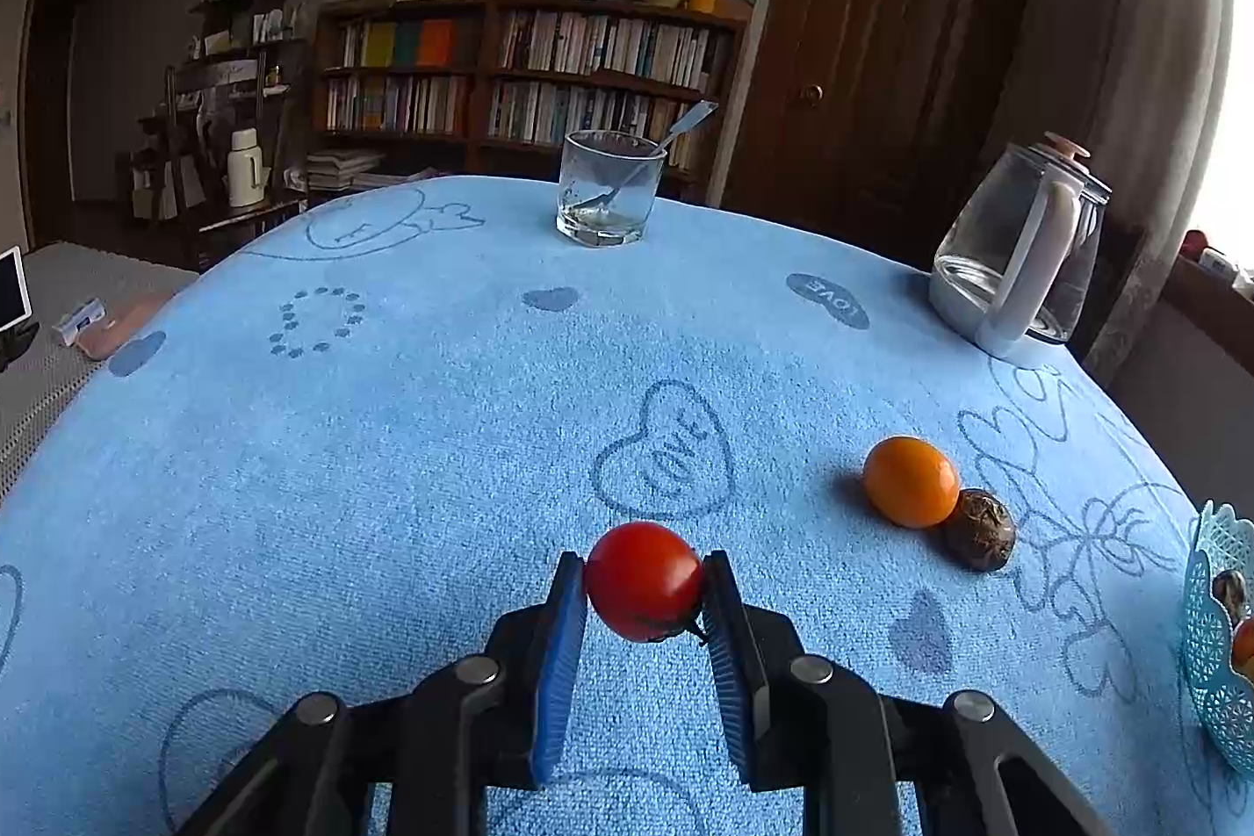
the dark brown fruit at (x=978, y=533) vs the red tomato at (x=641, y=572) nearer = the red tomato
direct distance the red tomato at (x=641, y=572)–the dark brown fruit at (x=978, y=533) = 6.5 in
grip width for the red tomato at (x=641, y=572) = 1.0 in
